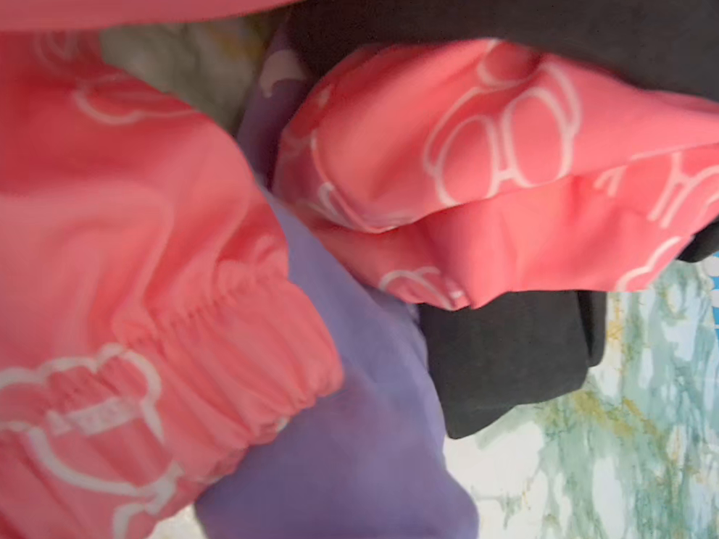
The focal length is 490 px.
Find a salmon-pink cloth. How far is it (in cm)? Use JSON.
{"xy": [480, 170], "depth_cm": 12.3}
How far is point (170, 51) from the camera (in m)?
0.152
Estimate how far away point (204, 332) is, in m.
0.089
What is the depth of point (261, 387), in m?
0.092
